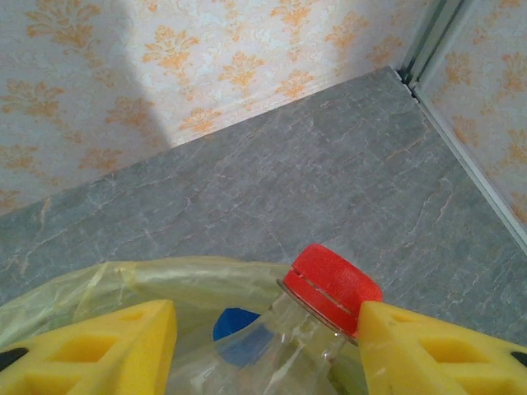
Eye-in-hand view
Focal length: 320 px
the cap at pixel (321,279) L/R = Right
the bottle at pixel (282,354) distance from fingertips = 0.02 meters
